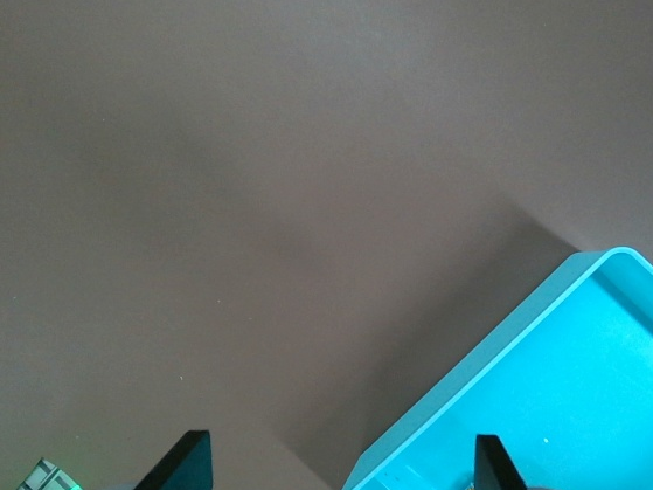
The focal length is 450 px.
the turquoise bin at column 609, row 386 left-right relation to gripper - Right
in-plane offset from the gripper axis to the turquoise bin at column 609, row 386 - Right by 227 millimetres, then down by 66 millimetres
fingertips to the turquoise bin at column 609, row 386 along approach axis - 241 millimetres
